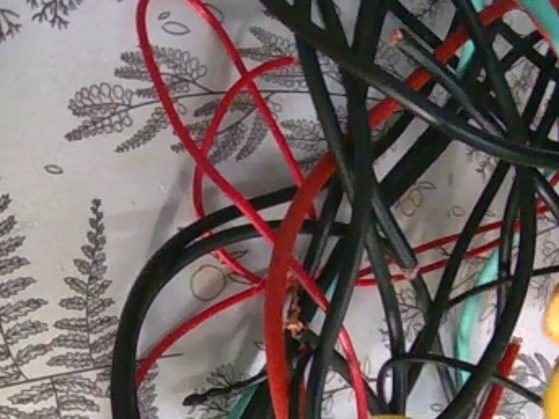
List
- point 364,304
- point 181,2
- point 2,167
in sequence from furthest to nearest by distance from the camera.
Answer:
point 364,304 > point 181,2 > point 2,167

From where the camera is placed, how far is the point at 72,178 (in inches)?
4.68

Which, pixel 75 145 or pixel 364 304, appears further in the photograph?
pixel 364 304

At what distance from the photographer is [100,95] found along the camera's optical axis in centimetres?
12.2

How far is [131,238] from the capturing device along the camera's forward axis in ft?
0.41

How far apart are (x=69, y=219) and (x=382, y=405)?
88 mm

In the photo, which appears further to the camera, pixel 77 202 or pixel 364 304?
pixel 364 304

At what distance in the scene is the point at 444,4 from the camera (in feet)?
0.59

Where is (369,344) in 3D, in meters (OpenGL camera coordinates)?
(0.023, -0.035, -0.165)

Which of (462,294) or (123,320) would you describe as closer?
(123,320)

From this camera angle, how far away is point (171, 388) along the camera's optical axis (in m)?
0.13

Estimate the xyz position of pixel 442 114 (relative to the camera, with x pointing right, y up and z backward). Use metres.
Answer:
(0.026, 0.015, -0.106)

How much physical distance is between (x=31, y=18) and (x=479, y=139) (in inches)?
3.28

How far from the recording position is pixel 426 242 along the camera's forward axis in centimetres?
17.7

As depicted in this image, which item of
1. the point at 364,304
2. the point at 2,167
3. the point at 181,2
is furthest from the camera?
the point at 364,304

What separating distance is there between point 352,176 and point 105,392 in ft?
0.21

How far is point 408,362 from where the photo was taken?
153mm

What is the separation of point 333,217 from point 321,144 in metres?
0.03

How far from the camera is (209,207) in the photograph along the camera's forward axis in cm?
13.6

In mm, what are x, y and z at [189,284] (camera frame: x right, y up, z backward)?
(-19, -16, -134)

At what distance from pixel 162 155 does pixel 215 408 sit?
56mm

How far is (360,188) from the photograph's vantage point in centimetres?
10.8
